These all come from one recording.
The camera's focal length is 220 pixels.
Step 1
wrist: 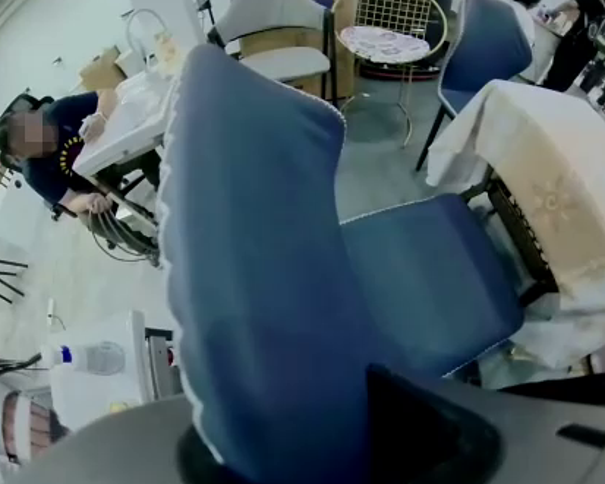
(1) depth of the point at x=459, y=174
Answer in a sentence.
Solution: The z-distance from the camera to the point at x=459, y=174 is 611 millimetres.
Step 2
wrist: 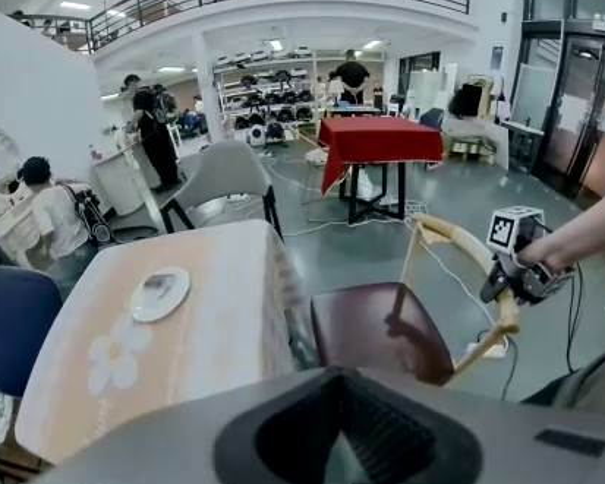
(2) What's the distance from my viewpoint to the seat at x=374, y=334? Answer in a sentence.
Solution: The camera is separated from the seat at x=374, y=334 by 560 millimetres.
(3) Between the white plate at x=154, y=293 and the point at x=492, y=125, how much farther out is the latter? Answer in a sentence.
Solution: The point at x=492, y=125 is farther from the camera than the white plate at x=154, y=293 by 2225 millimetres.
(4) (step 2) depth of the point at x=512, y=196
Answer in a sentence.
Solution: The range from the camera to the point at x=512, y=196 is 1996 millimetres.
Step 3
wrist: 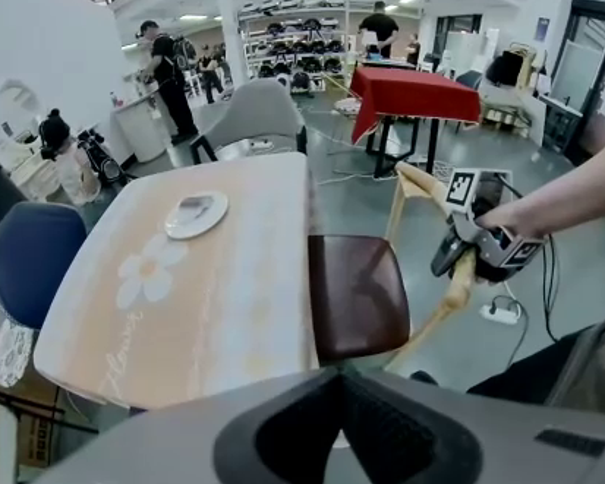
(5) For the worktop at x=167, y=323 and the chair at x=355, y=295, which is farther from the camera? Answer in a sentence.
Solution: Between the chair at x=355, y=295 and the worktop at x=167, y=323, the one that lies farther from the camera is the chair.
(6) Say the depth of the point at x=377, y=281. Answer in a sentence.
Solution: The estimated depth of the point at x=377, y=281 from the camera is 581 millimetres.
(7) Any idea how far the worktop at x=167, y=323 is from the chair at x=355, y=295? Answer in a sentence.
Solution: The worktop at x=167, y=323 and the chair at x=355, y=295 sit about 431 millimetres from each other.
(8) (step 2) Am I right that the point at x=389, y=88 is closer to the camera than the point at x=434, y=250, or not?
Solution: No
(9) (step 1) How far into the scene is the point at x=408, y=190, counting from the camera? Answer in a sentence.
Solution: From where the picture was taken, the point at x=408, y=190 is about 980 millimetres away.
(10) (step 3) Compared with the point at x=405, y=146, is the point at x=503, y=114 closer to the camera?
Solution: No
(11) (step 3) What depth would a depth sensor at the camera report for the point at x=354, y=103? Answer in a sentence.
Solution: The depth of the point at x=354, y=103 is 1488 millimetres.
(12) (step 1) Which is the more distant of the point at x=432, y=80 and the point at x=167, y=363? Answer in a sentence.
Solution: Between the point at x=432, y=80 and the point at x=167, y=363, the object deeper in the scene is the point at x=432, y=80.
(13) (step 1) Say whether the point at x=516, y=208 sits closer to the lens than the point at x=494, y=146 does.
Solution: No
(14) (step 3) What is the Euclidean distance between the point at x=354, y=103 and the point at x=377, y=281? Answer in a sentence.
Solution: From the point at x=354, y=103 to the point at x=377, y=281 it is 1476 millimetres.
